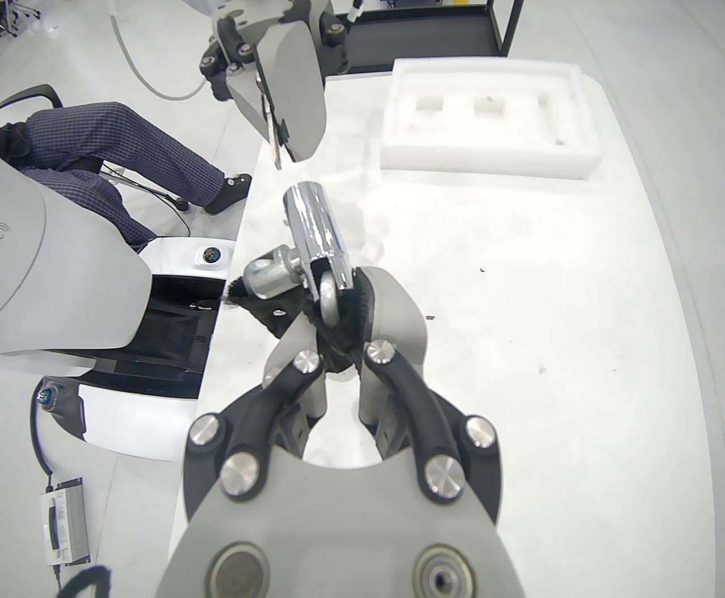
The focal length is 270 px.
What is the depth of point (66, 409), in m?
0.65
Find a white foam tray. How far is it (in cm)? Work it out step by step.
Location: (459, 115)
Endpoints: (385, 110), (593, 121)
Size in the image = √((593 - 385)² + (121 - 110)²) = 208 px
Real size ≈ 30.2 cm
Distance from the camera = focal length · real size / size in the image = 270 · 30.2 / 208 = 39.2 cm
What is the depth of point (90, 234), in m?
0.34
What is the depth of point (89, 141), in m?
0.80
